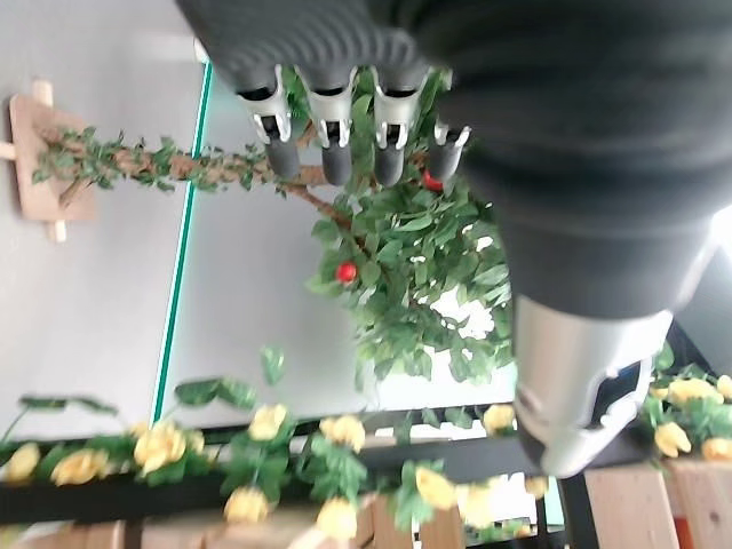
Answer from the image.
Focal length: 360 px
i need the depth for pixel (471, 442)
Report lengths in cm. Format: JSON
Answer:
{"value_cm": 14.8}
What's the z-distance of pixel (71, 130) from the camera, in cm? Format: JSON
Answer:
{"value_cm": 70.2}
depth from camera for pixel (643, 444)
Report lengths in cm. Format: JSON
Answer:
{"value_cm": 14.9}
